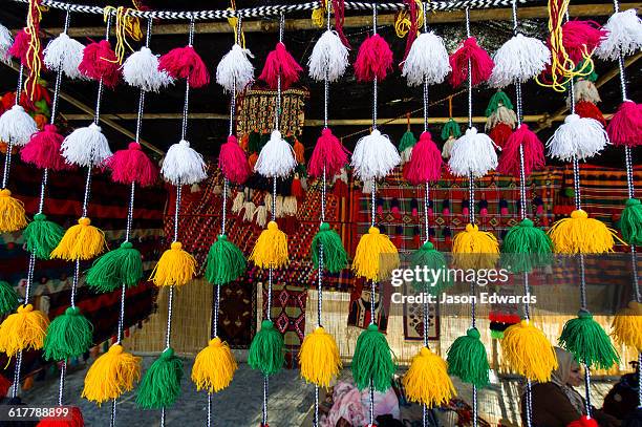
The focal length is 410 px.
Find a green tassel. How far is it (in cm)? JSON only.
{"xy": [372, 361], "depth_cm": 68.1}
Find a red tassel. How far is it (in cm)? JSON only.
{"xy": [132, 167], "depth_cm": 73.8}
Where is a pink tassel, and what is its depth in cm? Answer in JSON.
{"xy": [528, 152], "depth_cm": 70.2}
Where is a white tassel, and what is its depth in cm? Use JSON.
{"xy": [518, 61], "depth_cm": 68.2}
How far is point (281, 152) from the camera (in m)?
0.739
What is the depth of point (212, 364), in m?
0.708
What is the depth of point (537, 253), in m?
0.665
